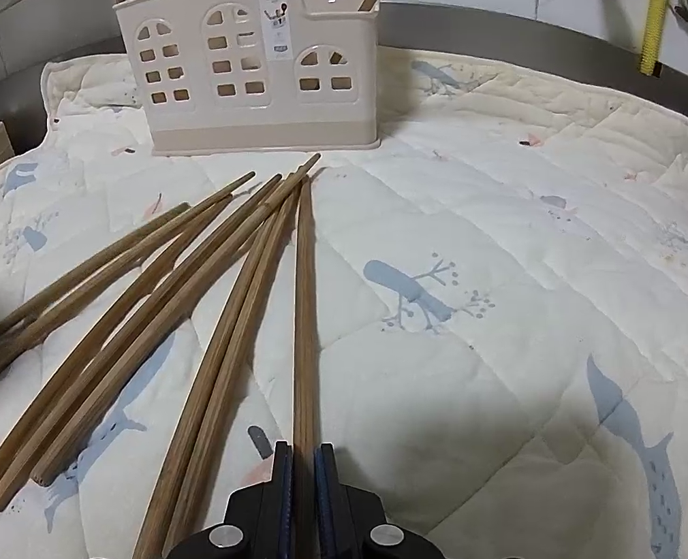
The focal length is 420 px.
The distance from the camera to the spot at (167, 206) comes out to ten inches.
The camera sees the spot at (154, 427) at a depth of five inches.
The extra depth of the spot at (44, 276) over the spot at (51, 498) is four inches.
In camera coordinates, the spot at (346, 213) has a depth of nine inches.
